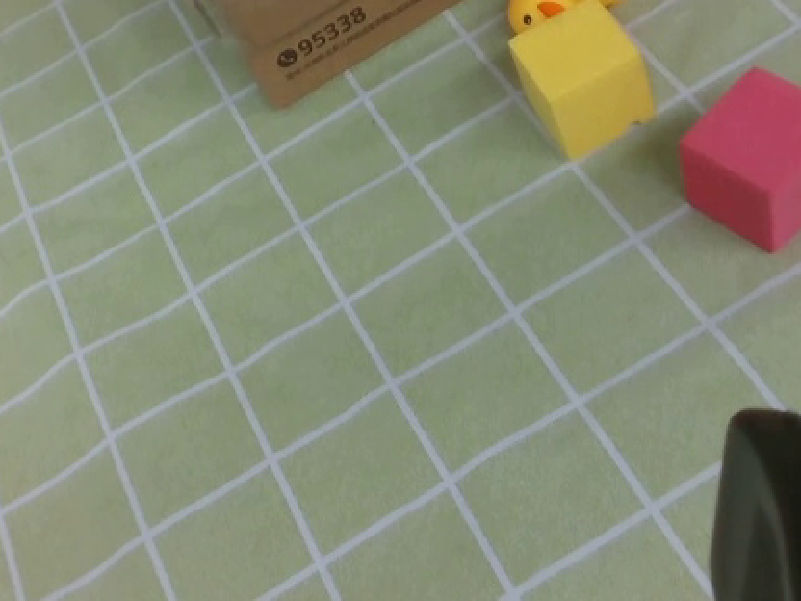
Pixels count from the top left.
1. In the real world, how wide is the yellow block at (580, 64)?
44 millimetres
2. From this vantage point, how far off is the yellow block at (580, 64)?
416 millimetres
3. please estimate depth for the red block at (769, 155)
372 millimetres
